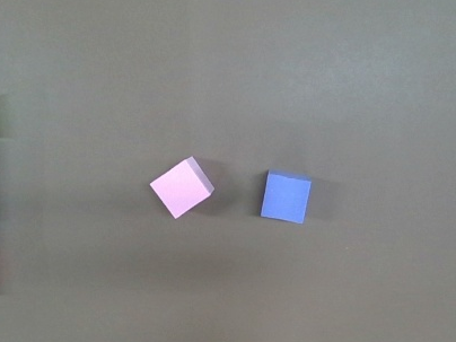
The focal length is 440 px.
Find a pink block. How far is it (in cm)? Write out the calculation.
Position in the image: (183, 187)
Edges: (171, 170), (194, 204)
Size in the image = √((194 − 171)² + (204 − 170)²) = 41 px
Actual size ≈ 5.6 cm
Depth = focal length × actual size ÷ size in the image = 440 × 5.6 ÷ 41 = 60.1 cm
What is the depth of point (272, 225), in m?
0.67
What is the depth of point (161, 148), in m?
0.65
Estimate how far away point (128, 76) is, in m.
0.63
